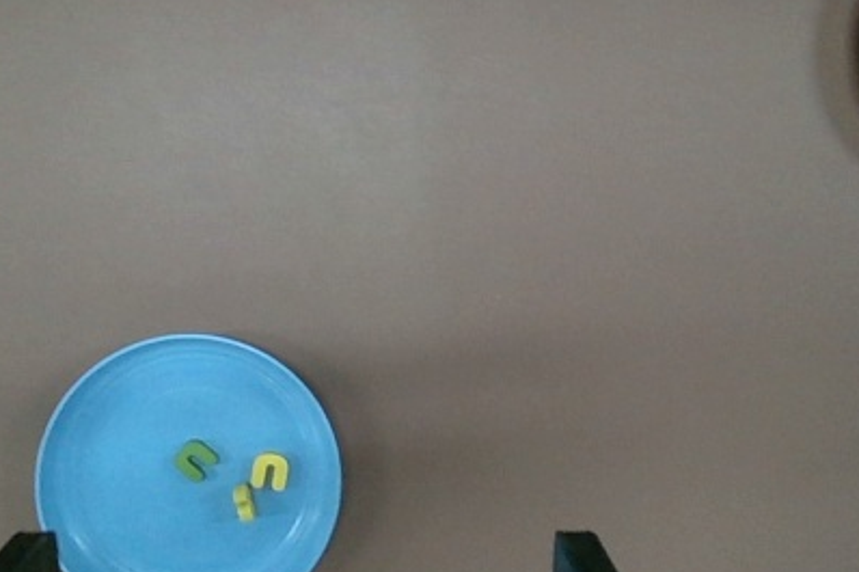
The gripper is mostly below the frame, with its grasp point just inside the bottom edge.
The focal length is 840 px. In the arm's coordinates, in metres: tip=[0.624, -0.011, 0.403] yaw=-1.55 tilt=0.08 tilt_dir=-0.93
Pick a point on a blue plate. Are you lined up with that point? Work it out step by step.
Blue plate: at (130, 555)
Spot straight below the gripper: (312, 297)
Offset right in the picture ~ -0.127 m
Offset up in the picture ~ -0.169 m
Picture right, in the arm's axes = (cos(yaw), sin(yaw)) = (cos(-1.55), sin(-1.55)) = (0.021, -1.000)
Picture up, in the arm's axes = (-sin(yaw), cos(yaw)) = (1.000, 0.021)
Move = offset right * picture right + offset up * picture up = -0.127 * (0.021, -1.000) + (-0.169) * (1.000, 0.021) = (-0.172, 0.123) m
New position = tip + move = (0.624, -0.011) + (-0.172, 0.123) = (0.452, 0.112) m
Distance to move = sqrt((-0.172)**2 + 0.123**2) = 0.211 m
Lined up (within 0.02 m)? 0.211 >= 0.02, so no
